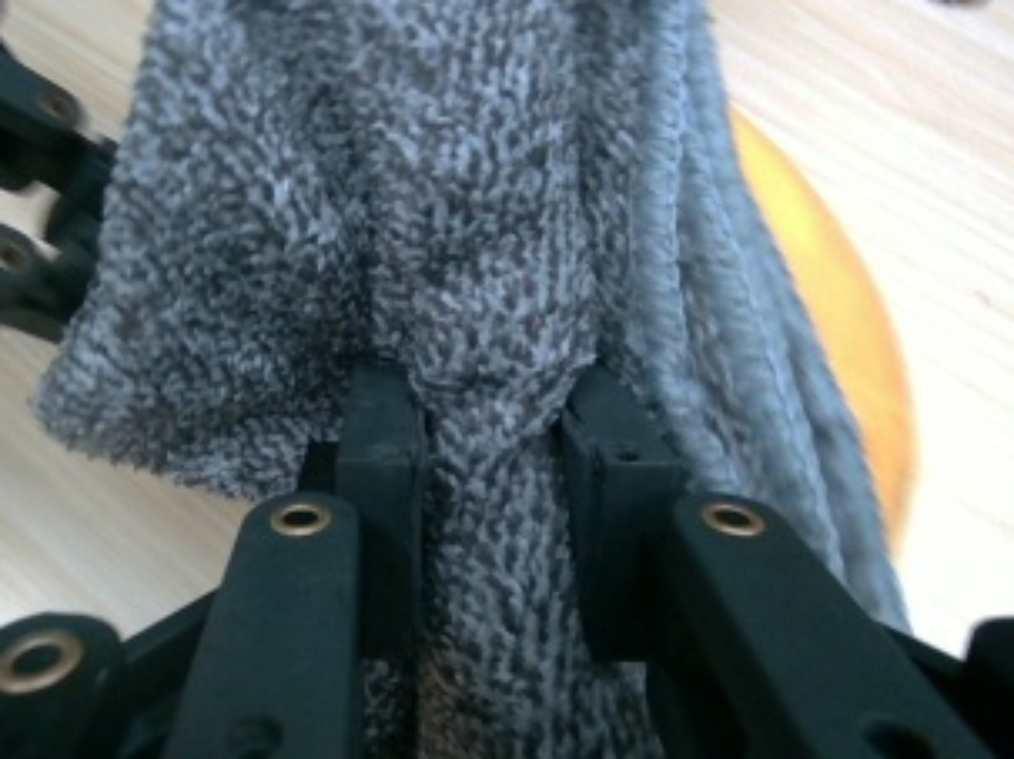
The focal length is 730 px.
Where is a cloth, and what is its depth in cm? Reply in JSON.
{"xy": [406, 172], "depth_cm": 9.0}
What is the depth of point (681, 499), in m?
0.074
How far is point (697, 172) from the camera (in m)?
0.110
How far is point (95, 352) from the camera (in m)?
0.093
